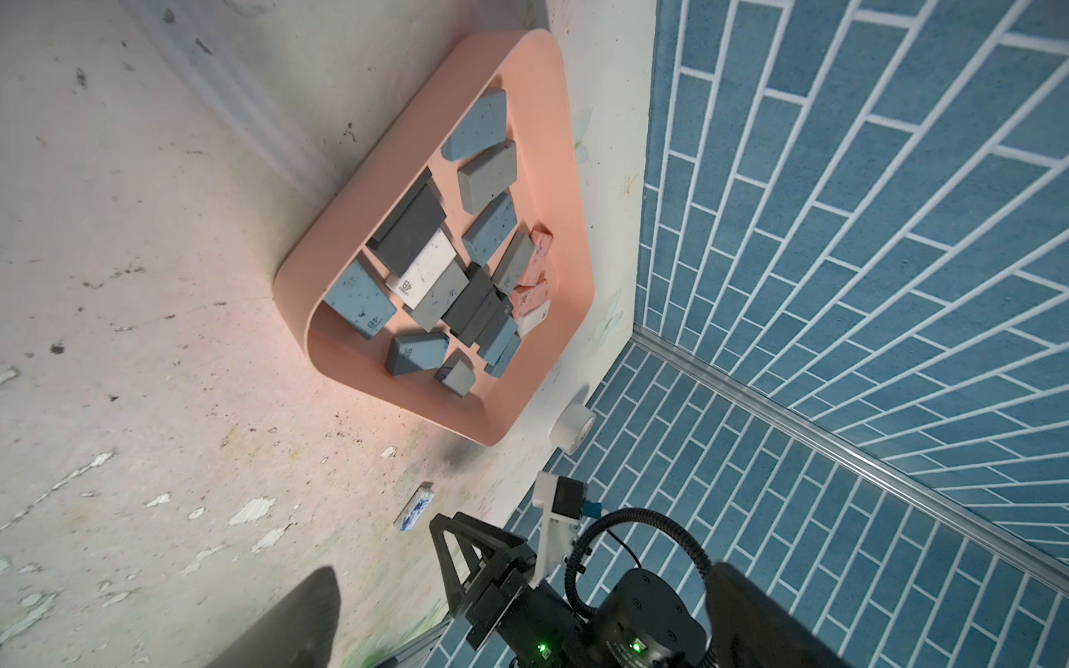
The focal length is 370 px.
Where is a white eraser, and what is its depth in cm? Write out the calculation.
Pixel: (413, 284)
Edges: (398, 295), (450, 243)
Apparent size = √((450 - 398)² + (295 - 243)²) = 74 px
Physical size ≈ 4.4 cm
Distance from the camera = focal length · physical size / apparent size = 370 · 4.4 / 74 = 22.0 cm
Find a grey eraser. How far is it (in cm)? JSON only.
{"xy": [488, 175], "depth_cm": 23.0}
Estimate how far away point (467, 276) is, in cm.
26.1
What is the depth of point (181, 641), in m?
0.235
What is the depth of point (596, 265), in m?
0.480
